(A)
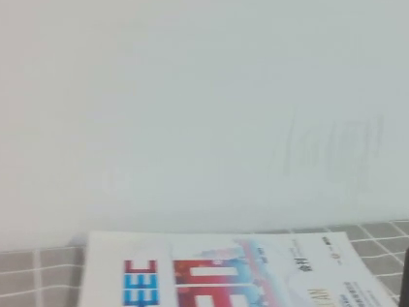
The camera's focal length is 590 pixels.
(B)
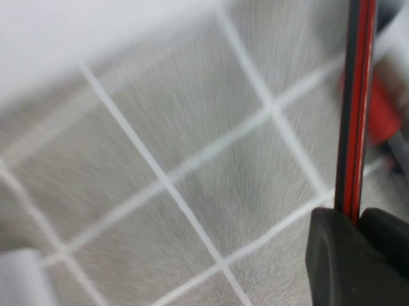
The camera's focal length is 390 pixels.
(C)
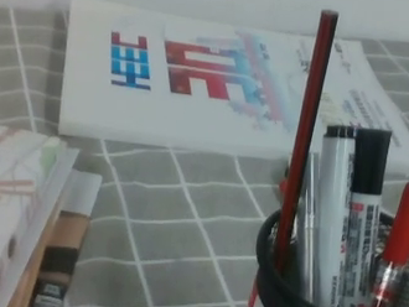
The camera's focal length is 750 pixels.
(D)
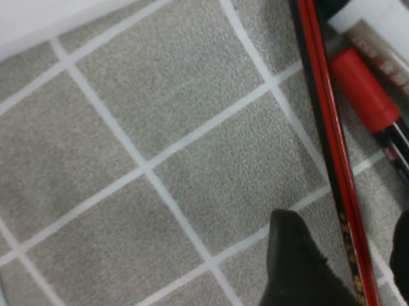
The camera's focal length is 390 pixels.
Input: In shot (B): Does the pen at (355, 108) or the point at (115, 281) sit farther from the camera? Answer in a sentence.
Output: The point at (115, 281) sits farther back.
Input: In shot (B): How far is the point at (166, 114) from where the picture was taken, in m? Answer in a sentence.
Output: It's 0.147 meters away.
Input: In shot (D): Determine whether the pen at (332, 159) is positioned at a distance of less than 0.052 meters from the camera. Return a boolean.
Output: False
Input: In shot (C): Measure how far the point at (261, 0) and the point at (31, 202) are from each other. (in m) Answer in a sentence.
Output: That's roughly 0.426 meters.
